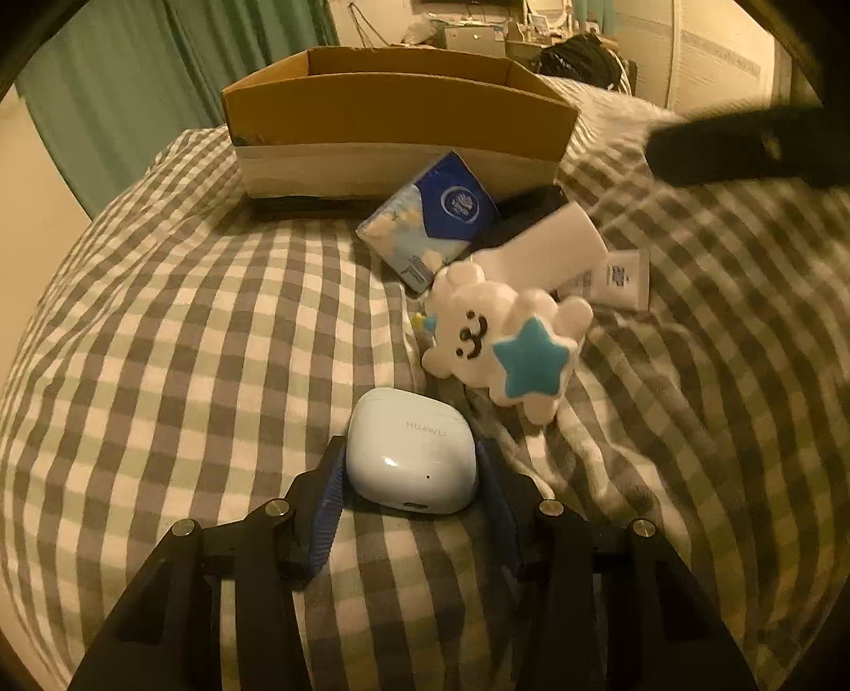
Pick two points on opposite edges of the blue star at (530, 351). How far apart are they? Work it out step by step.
Physical size ~ 2.5 cm
Opposite edges: (523, 323), (542, 393)
Size in pixels = sqrt((542 - 523)**2 + (393 - 323)**2) = 73 px
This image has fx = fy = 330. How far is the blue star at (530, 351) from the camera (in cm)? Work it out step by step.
Distance from the camera = focal length * physical size / size in pixels = 330 * 2.5 / 73 = 11.3 cm
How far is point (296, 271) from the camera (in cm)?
14.6
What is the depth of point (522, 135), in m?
0.155
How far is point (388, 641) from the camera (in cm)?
6.8
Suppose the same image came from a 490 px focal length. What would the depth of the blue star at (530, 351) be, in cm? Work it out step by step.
Distance from the camera = focal length * physical size / size in pixels = 490 * 2.5 / 73 = 16.8 cm
